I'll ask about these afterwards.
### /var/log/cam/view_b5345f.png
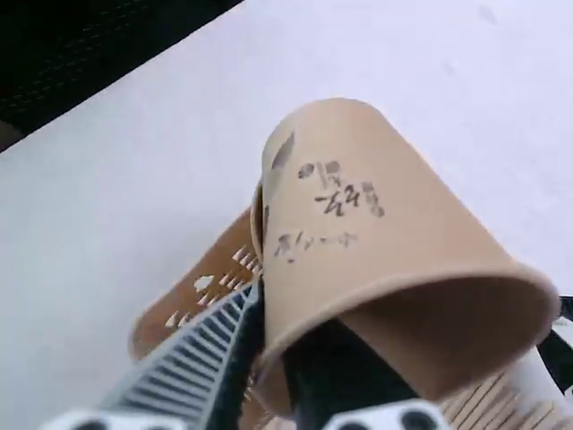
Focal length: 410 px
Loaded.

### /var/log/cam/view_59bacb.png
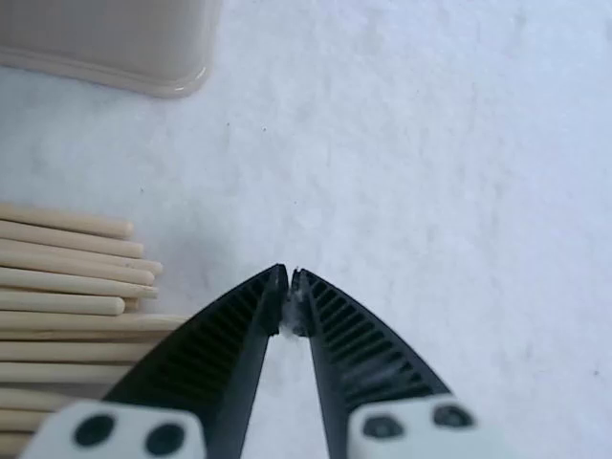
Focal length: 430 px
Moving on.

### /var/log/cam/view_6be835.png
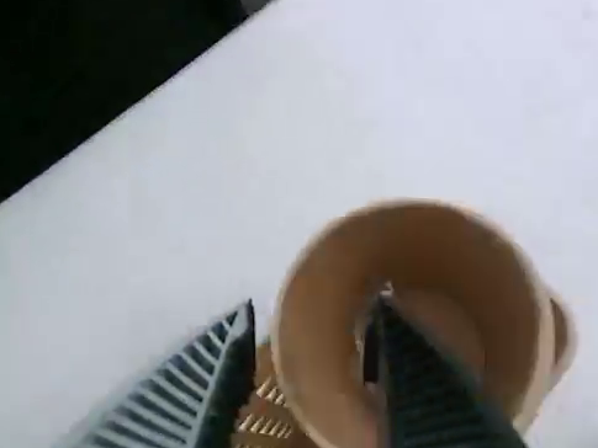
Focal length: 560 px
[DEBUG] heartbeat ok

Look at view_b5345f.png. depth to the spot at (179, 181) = 0.343 metres
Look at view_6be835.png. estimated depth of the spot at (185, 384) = 0.104 metres
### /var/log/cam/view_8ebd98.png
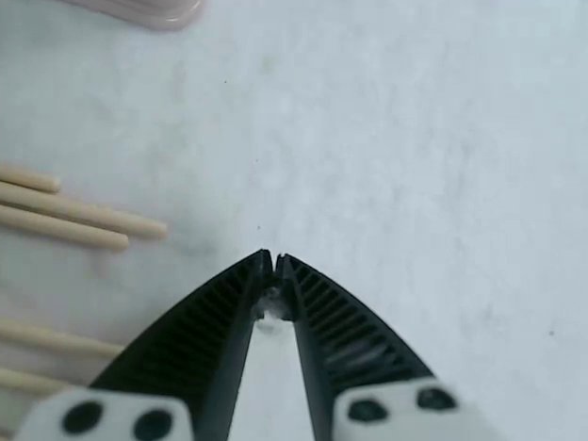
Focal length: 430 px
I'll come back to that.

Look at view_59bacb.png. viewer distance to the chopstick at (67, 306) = 0.149 metres
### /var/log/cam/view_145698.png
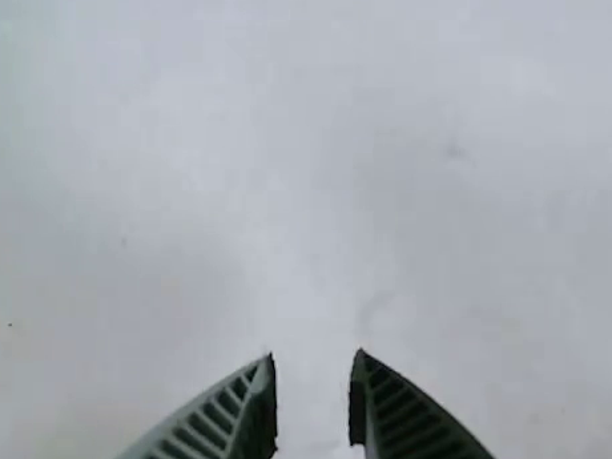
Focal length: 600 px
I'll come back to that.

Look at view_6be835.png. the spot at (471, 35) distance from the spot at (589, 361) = 0.210 metres
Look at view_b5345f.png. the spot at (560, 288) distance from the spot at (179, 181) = 0.308 metres
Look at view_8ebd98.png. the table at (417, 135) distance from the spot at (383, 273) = 0.078 metres
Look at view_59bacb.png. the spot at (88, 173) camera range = 0.176 metres
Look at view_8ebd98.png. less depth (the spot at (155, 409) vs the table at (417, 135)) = The spot at (155, 409)
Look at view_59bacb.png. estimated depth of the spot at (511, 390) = 0.197 metres
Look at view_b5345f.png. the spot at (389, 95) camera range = 0.341 metres
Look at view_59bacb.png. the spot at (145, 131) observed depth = 0.185 metres
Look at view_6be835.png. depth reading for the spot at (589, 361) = 0.308 metres
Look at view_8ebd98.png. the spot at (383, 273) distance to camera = 0.205 metres
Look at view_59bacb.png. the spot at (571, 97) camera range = 0.269 metres
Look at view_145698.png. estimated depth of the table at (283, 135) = 0.191 metres
